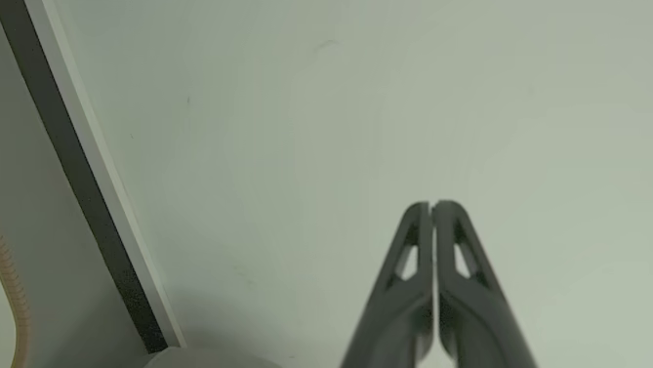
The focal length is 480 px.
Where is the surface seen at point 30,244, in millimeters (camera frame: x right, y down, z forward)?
(-371, 77, 682)

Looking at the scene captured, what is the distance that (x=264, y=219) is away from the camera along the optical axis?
717 millimetres

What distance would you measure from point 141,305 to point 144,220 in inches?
7.15

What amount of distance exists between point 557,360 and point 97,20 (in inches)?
33.15

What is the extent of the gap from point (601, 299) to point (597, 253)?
0.317 ft

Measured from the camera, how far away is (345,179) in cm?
65.4

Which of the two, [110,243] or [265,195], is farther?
[110,243]

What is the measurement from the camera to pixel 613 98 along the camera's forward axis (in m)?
0.514

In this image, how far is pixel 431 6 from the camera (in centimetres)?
50.7

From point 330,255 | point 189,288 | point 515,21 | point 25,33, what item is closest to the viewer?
point 515,21

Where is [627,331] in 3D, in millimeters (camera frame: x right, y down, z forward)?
(488, 244, 701)

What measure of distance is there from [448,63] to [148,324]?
67.4cm

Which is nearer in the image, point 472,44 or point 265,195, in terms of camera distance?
point 472,44

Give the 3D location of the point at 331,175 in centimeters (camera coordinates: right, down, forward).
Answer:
(0.9, -1.2, 65.5)

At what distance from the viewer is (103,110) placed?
669 mm

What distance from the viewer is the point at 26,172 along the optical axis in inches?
26.46

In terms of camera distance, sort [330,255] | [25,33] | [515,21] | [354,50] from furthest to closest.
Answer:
[330,255], [25,33], [354,50], [515,21]

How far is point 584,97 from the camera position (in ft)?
1.710

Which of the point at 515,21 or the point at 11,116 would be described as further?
the point at 11,116

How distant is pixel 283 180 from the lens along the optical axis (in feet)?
2.210

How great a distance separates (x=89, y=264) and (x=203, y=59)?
38.3cm

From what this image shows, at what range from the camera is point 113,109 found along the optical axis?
0.666 metres

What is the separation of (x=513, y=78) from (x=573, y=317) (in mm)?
424
